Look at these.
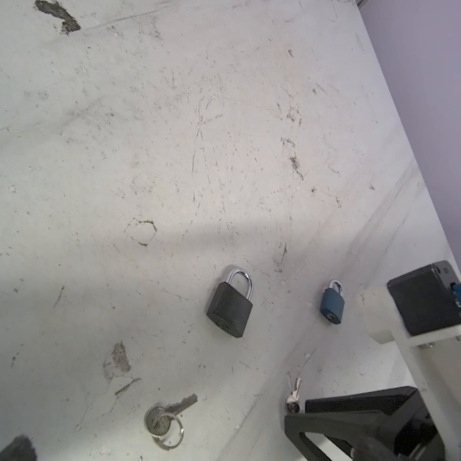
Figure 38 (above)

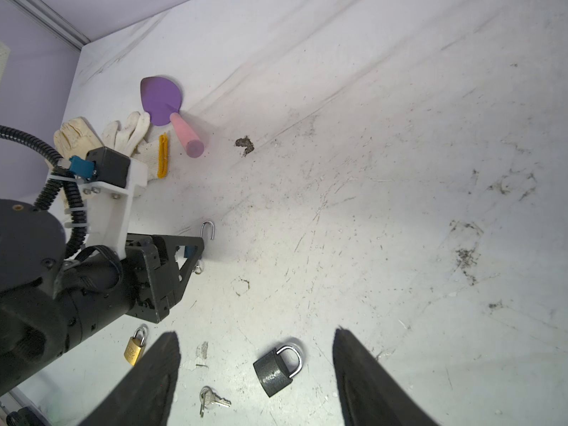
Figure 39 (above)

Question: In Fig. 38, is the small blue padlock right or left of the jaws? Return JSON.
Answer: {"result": "right"}

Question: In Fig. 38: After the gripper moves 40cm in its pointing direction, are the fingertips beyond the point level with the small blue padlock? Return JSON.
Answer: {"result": true}

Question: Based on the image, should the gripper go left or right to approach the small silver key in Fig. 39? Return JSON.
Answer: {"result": "left"}

